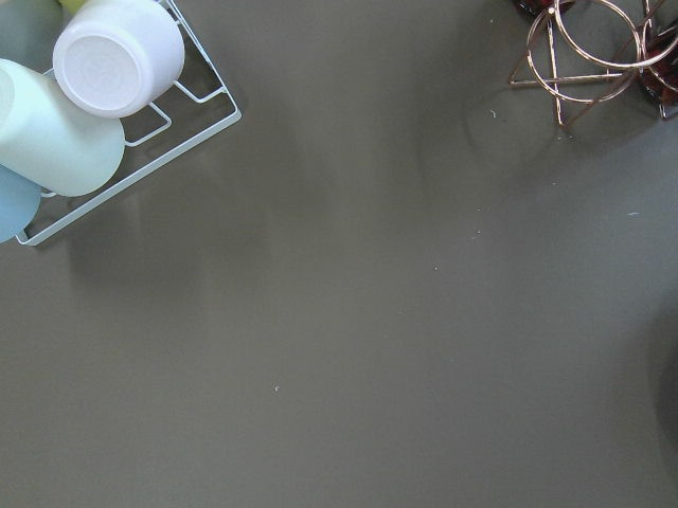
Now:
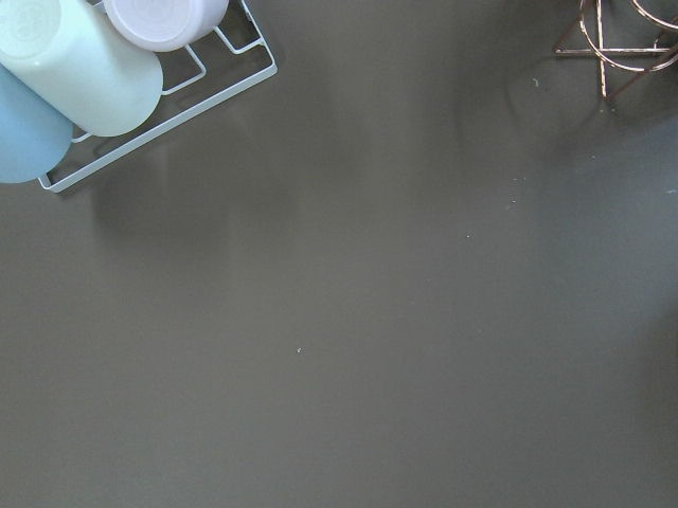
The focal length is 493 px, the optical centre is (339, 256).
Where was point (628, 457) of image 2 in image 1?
[605, 479]
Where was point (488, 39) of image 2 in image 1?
[445, 74]
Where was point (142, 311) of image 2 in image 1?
[121, 358]
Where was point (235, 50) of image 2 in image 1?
[198, 99]
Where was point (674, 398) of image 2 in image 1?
[647, 418]
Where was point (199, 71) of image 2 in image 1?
[164, 122]
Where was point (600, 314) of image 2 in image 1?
[568, 339]
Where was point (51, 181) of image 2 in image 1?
[28, 235]
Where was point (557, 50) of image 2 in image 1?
[512, 82]
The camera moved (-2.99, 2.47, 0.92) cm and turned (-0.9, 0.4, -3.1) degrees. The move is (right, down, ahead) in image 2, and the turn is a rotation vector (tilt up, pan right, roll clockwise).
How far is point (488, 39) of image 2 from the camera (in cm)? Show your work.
In image 1: (445, 74)
Lens distortion: small
Corrected for the turn = (445, 74) rotated by (0.9, -0.4, 3.1) degrees = (452, 71)
Shift in x = 452 − 488 = -36 px
Pixels from centre = 452 − 339 = 113 px
Depth = (focal length × move right − pixels from centre × move ahead) / shift = (493 × (-2.99) − 113 × 0.92) / (-36) = (-1474.07 − 103.96) / (-36) = -1578.03 / (-36) = 43.8 cm
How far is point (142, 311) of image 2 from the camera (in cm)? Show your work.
In image 1: (121, 358)
Lens distortion: small
Corrected for the turn = (121, 358) rotated by (0.9, -0.4, 3.1) degrees = (113, 338)
Shift in x = 113 − 142 = -29 px
Pixels from centre = 113 − 339 = -226 px
Depth = (focal length × move right − pixels from centre × move ahead) / shift = (493 × (-2.99) − (-226) × 0.92) / (-29) = (-1474.07 − (-207.92)) / (-29) = -1266.15 / (-29) = 43.7 cm
